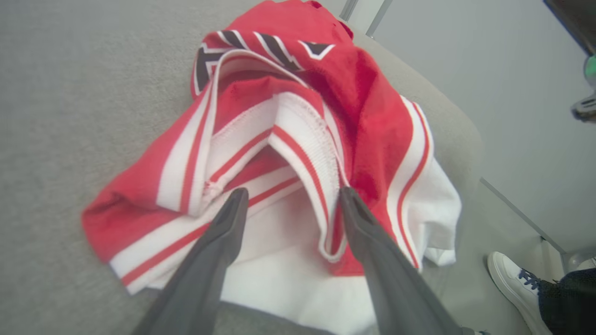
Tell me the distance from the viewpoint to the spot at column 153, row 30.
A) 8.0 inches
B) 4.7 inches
A
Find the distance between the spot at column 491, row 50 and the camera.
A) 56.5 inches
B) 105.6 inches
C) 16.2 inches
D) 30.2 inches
D
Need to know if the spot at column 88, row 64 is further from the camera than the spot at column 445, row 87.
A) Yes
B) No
B
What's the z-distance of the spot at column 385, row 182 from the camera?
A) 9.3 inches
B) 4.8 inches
B
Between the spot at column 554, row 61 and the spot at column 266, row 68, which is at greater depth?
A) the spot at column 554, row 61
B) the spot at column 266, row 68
A
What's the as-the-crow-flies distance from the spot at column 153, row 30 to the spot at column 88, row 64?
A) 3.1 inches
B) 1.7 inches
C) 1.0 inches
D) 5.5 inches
A
